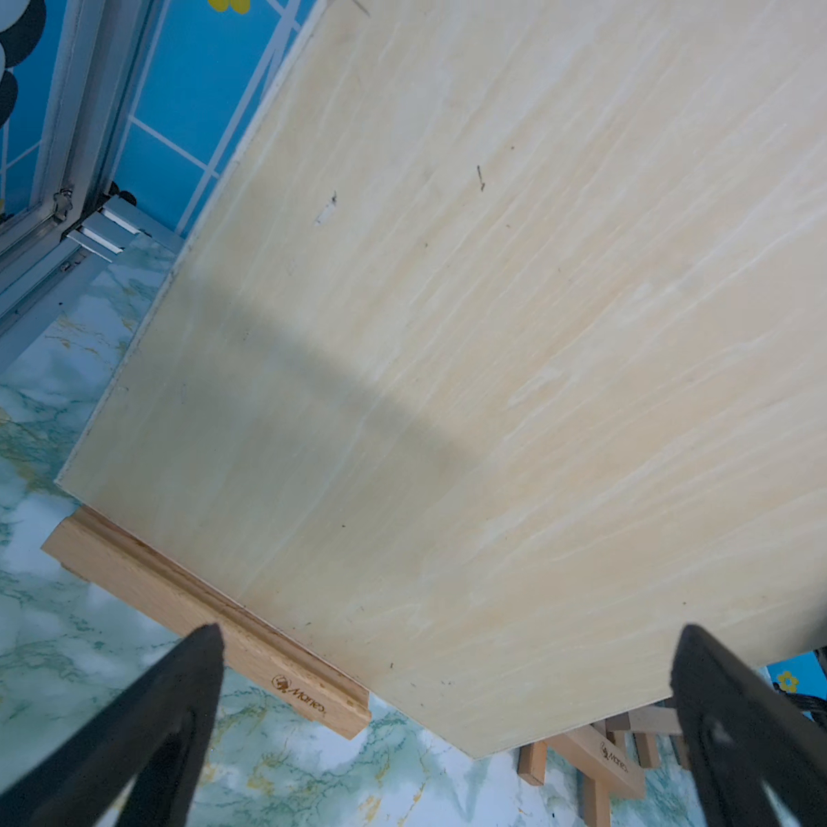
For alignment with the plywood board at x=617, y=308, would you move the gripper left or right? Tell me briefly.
Right, that's it.
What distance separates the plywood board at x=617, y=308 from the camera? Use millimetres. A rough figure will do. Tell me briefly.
143 mm from the camera.
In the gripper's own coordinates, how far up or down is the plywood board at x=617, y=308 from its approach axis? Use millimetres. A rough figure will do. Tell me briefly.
Move the gripper 44 mm up.
